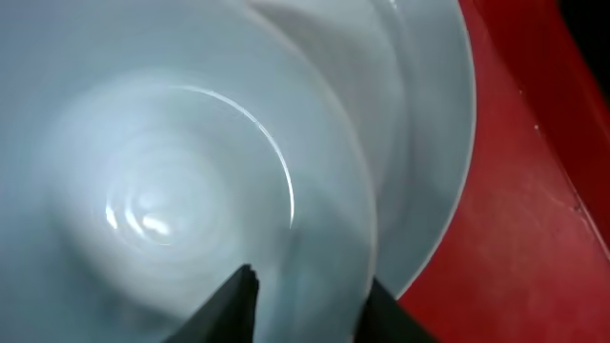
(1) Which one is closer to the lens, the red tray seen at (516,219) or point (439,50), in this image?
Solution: The nearer one is point (439,50).
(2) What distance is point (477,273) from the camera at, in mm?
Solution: That's 134 millimeters.
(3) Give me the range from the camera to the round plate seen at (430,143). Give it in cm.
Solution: Somewhere near 11.7 centimeters.
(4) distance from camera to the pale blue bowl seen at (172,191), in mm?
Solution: 115 millimeters.
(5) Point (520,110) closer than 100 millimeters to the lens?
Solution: no
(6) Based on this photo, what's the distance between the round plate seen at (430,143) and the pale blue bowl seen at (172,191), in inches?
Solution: Looks like 3.9 inches.
